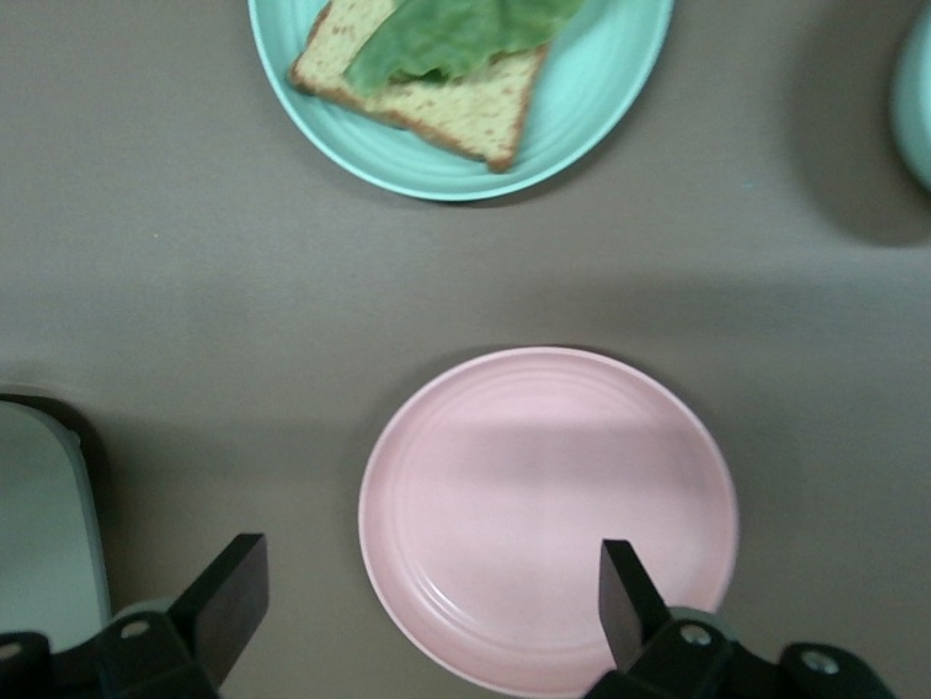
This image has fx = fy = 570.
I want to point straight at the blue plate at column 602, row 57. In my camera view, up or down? up
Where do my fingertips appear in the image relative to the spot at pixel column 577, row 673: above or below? above
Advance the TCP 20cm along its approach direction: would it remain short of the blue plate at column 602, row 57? no
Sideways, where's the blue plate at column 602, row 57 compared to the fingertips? 7.5cm right
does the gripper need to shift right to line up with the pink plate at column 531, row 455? yes
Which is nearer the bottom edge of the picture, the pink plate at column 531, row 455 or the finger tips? the finger tips
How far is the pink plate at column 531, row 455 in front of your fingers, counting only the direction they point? approximately 15.2cm
